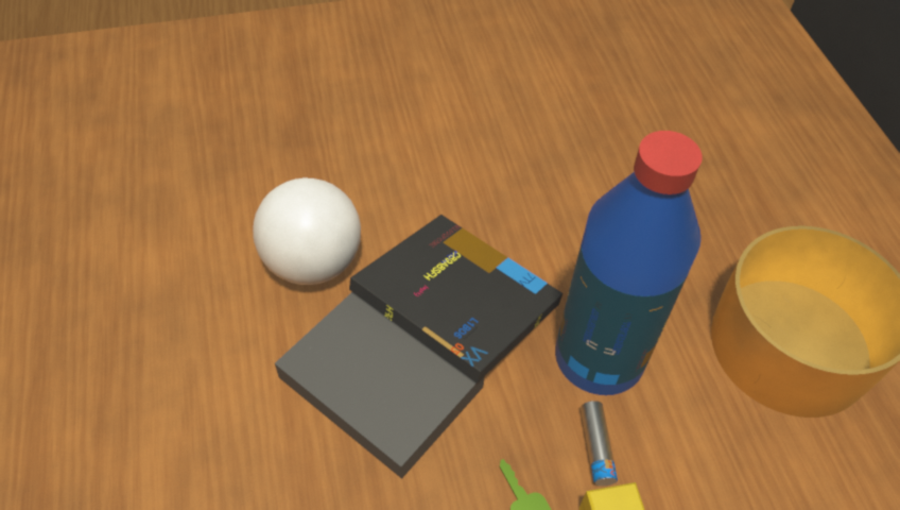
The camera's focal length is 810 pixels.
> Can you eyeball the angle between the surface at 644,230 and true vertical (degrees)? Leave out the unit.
24
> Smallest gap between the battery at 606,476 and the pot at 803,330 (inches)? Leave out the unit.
3.5
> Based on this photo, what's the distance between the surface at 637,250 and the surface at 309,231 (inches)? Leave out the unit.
8.4
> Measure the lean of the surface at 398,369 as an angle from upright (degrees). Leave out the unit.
90
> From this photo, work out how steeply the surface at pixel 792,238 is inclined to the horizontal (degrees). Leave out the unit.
90
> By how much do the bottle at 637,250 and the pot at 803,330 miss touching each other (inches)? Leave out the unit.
1.8
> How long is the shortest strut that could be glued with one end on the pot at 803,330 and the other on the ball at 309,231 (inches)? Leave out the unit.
9.6
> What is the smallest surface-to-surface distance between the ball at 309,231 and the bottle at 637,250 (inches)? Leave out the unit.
5.7
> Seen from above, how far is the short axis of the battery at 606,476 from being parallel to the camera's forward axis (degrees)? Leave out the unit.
86
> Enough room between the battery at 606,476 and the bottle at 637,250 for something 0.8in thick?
No.
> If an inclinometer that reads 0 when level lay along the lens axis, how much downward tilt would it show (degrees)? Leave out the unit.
53
